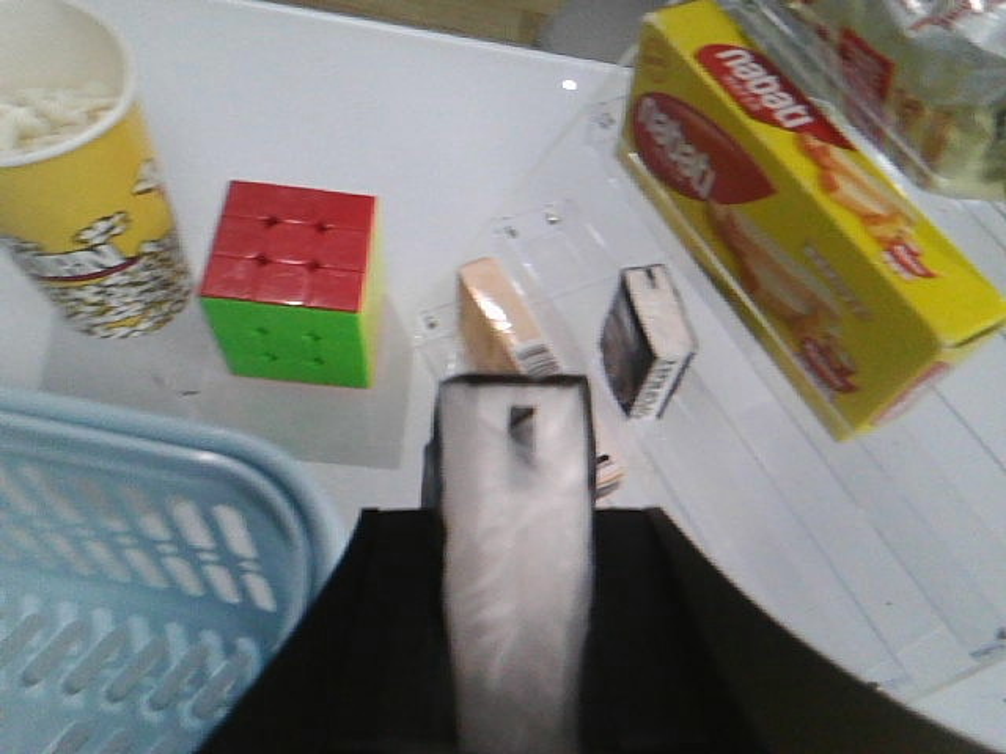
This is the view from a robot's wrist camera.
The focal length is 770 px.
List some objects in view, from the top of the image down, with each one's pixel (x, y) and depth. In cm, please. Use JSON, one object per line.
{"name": "shiny plastic snack package", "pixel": [925, 82], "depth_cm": 28.2}
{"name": "yellow paper cup", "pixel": [85, 212], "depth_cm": 39.2}
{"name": "rubik's cube", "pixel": [291, 286], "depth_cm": 42.8}
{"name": "yellow nabati box", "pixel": [854, 292], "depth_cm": 30.7}
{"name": "small black white box", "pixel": [648, 343], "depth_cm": 37.1}
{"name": "clear plastic tray", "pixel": [884, 550], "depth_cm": 48.9}
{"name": "light blue plastic basket", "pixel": [151, 567], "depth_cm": 37.8}

